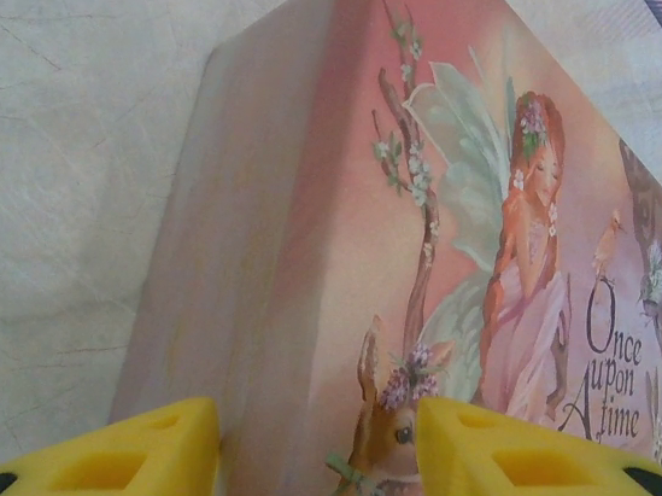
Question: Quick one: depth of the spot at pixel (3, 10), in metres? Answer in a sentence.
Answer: Looking through the camera, the spot at pixel (3, 10) is about 0.122 m away.

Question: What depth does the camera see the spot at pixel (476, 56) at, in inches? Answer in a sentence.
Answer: From where the picture was taken, the spot at pixel (476, 56) is about 4.5 in away.

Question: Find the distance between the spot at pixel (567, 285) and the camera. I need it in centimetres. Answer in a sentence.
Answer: The spot at pixel (567, 285) lies at roughly 15.1 cm from the camera.

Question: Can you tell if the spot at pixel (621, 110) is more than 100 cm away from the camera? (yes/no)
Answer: No.

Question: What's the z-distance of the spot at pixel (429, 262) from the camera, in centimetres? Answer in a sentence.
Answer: From where the picture was taken, the spot at pixel (429, 262) is about 10.1 cm away.

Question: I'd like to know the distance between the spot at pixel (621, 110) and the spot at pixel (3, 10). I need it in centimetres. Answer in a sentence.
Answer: The spot at pixel (3, 10) lies at a distance from the spot at pixel (621, 110) of about 46.8 cm.

